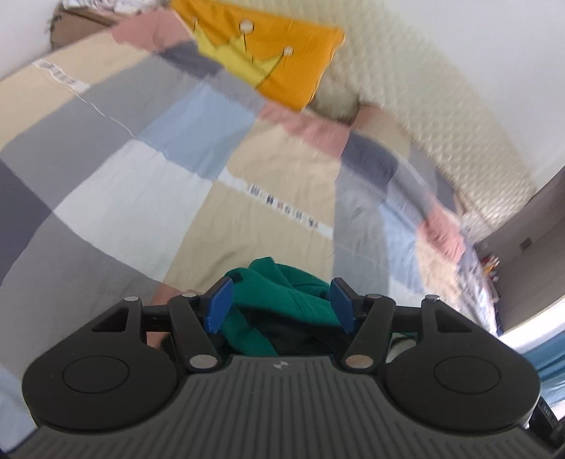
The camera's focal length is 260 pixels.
Query: Along the optical axis, what's the offset from the patchwork bedspread located at column 148, row 184 to the cream quilted headboard located at column 441, row 117? Reply in plain English.
Result: Subtracting the depth of the patchwork bedspread located at column 148, row 184 from that of the cream quilted headboard located at column 441, row 117 gives 50.4 centimetres.
Query: As seen in the photo, which lies farther from the camera: the yellow crown located at column 268, row 62 or point column 83, row 167? Reply in plain English.
Result: Ranking the yellow crown located at column 268, row 62 and point column 83, row 167 by depth, the farther comes out as the yellow crown located at column 268, row 62.
Query: whats closer to the camera point column 261, row 212 or point column 312, row 114
Reply in plain English.
Result: The nearer to the camera, of point column 261, row 212 and point column 312, row 114, is point column 261, row 212.
Query: Tell me the distance from the viewpoint to point column 136, row 48. Reply in plain English.
Result: The distance from the camera to point column 136, row 48 is 48.7 centimetres.
Query: What's the distance between the cream quilted headboard located at column 441, row 117 and the patchwork bedspread located at column 148, row 184? Reply in plain English.
Result: The distance of the cream quilted headboard located at column 441, row 117 from the patchwork bedspread located at column 148, row 184 is about 101.9 centimetres.
